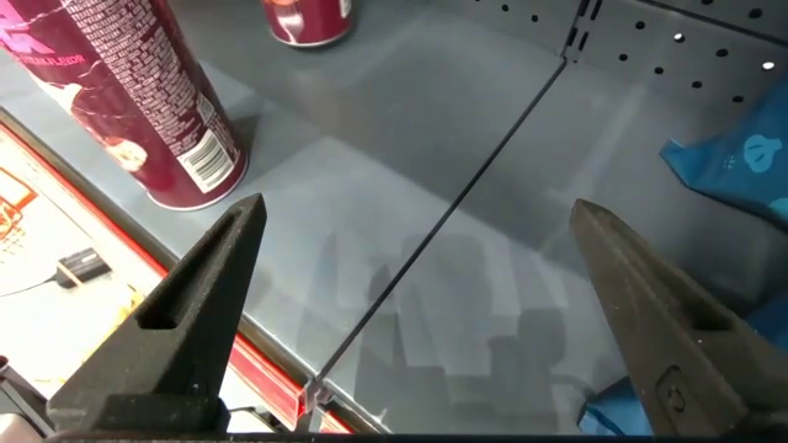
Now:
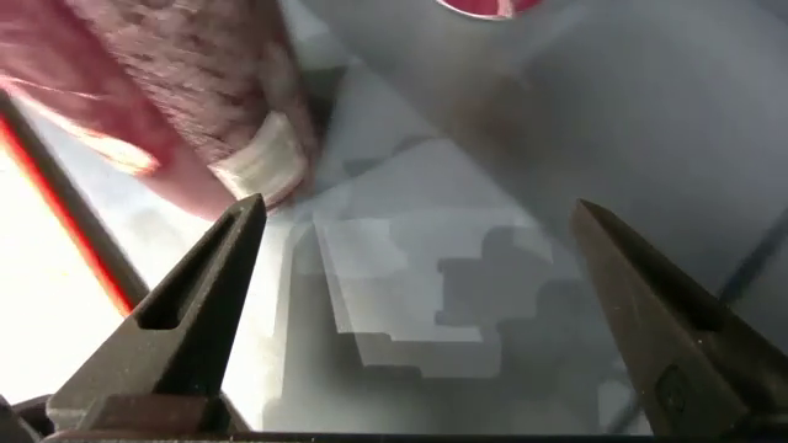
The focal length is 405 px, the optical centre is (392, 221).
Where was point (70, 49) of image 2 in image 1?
[116, 96]
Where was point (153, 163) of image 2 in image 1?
[147, 157]
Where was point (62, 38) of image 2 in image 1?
[114, 92]
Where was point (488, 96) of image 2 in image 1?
[349, 117]
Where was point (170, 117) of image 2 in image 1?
[155, 126]
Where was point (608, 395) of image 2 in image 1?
[430, 258]
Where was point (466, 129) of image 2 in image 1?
[336, 137]
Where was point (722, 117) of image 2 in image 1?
[491, 103]
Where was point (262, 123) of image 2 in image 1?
[204, 134]
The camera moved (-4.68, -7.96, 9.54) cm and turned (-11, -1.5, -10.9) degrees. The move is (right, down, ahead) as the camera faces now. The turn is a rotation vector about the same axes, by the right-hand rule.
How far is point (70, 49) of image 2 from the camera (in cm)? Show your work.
Same point in image 1: (116, 96)
Lens distortion: small
With the camera's turn undone = (116, 96) rotated by (11, 1.5, 10.9) degrees = (144, -47)
Disparity in y = -47 − 49 = -96 px
Pixels from centre = -47 − 221 = -268 px
Depth = (focal length × move down − pixels from centre × move ahead) ÷ disparity = (405 × (-7.96) − (-268) × 9.54) ÷ (-96) = (-3223.8 − (-2556.72)) ÷ (-96) = -667.08 ÷ (-96) = 6.9 cm
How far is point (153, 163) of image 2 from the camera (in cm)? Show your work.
Same point in image 1: (147, 157)
Lens distortion: small
With the camera's turn undone = (147, 157) rotated by (11, 1.5, 10.9) degrees = (171, 28)
Disparity in y = 28 − 163 = -135 px
Pixels from centre = 28 − 221 = -193 px
Depth = (focal length × move down − pixels from centre × move ahead) ÷ disparity = (405 × (-7.96) − (-193) × 9.54) ÷ (-135) = (-3223.8 − (-1841.22)) ÷ (-135) = -1382.58 ÷ (-135) = 10.2 cm
